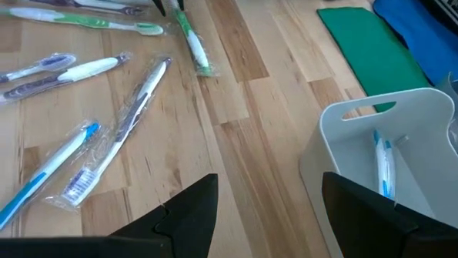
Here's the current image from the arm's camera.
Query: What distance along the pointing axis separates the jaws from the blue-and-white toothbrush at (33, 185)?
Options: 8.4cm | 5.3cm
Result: 8.4cm
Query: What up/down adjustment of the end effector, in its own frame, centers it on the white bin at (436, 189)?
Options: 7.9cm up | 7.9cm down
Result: 7.9cm down
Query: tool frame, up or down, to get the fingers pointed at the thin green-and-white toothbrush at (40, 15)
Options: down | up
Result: up
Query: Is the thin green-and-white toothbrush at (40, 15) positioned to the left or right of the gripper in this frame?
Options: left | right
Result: left
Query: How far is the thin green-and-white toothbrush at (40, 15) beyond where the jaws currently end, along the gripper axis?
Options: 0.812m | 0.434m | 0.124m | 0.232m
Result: 0.232m
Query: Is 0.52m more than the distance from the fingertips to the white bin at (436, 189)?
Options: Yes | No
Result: Yes
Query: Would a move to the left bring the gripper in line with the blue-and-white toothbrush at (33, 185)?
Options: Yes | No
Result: Yes
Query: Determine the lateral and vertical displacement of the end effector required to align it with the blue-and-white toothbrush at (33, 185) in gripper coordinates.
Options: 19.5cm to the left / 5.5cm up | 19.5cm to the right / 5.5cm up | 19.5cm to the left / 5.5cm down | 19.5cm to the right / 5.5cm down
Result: 19.5cm to the left / 5.5cm down
